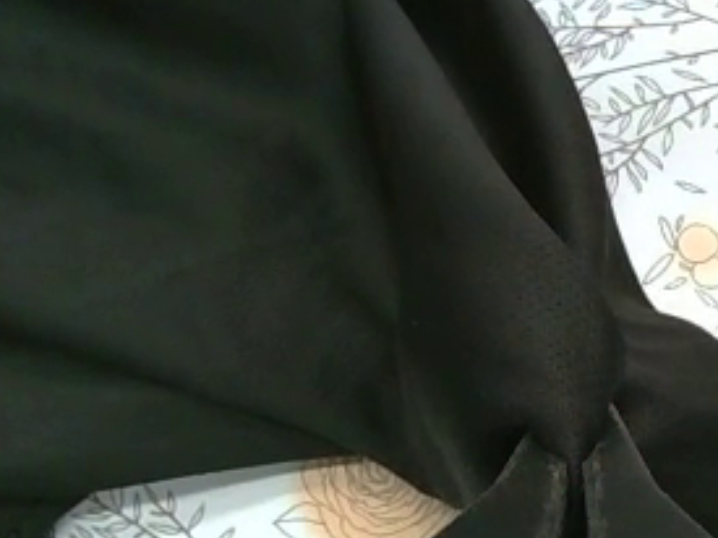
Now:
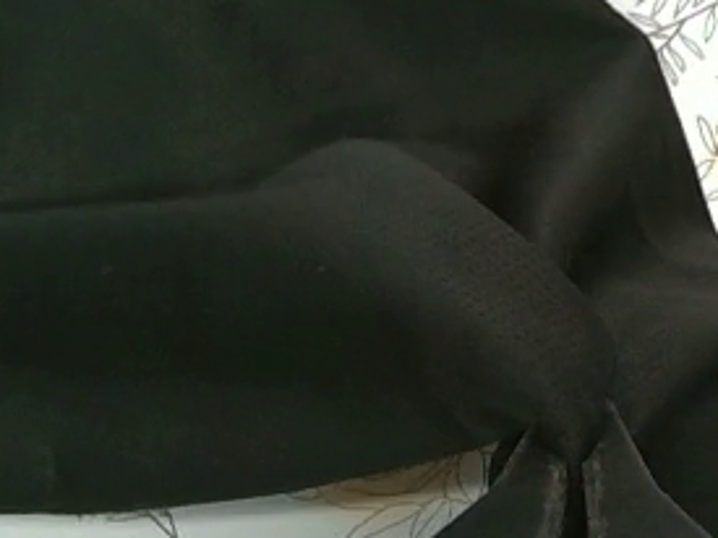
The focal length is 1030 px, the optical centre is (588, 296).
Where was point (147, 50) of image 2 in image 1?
[196, 176]
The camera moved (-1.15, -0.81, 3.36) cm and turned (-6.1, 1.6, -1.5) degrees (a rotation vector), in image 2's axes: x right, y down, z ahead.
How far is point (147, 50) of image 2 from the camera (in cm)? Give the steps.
In image 1: (196, 176)
Lens distortion: small
Without the rotation = (196, 176) rotated by (6.1, -1.6, 1.5) degrees = (160, 50)
Disparity in x = 160 − 147 = 13 px
Pixels from centre = 160 − 588 = -428 px
Depth = (focal length × move right − pixels from centre × move ahead) ÷ disparity = (1030 × (-1.15) − (-428) × 3.36) ÷ 13 = (-1184.5 − (-1438.08)) ÷ 13 = 253.58 ÷ 13 = 19.5 cm
